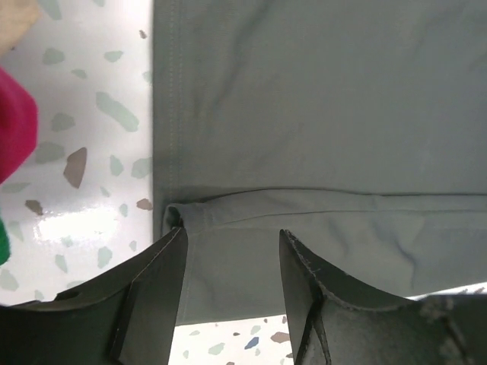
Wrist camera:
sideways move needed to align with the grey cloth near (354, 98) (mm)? Right: 98 millimetres
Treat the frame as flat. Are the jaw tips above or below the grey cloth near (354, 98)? Below
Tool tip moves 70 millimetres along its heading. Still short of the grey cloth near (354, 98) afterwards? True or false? True
